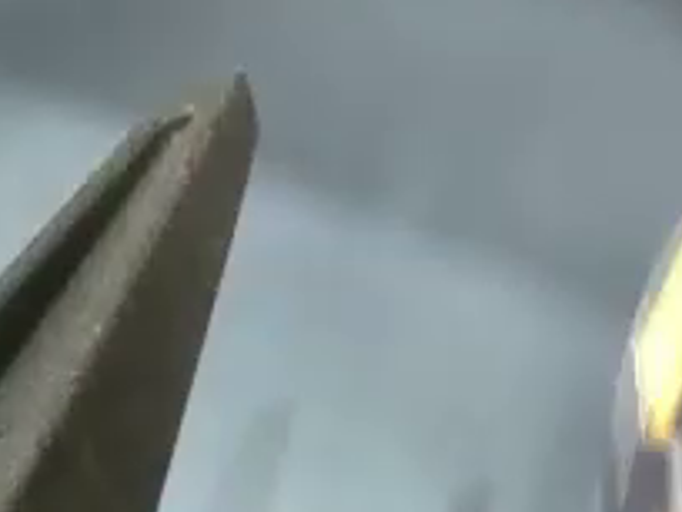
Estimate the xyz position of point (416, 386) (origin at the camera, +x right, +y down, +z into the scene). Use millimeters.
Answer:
(22, 35, 303)

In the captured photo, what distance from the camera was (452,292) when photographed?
12.73 inches

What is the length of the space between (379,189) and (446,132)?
3.4 centimetres

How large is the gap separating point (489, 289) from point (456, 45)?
0.374ft

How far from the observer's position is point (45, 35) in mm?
405

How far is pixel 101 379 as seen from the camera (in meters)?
0.091

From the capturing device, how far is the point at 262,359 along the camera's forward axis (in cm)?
31.1

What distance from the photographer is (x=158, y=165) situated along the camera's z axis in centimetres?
11.0

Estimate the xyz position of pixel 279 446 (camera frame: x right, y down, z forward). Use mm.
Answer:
(-13, 47, 293)

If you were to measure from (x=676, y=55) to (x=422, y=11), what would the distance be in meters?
0.097

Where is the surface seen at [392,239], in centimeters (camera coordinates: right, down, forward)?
(1.7, -0.5, 33.8)

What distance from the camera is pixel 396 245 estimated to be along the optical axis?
1.102 feet

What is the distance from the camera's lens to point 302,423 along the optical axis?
297 mm

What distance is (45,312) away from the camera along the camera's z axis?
0.096 metres

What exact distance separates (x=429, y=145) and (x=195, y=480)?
0.438ft

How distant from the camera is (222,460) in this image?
29.1cm
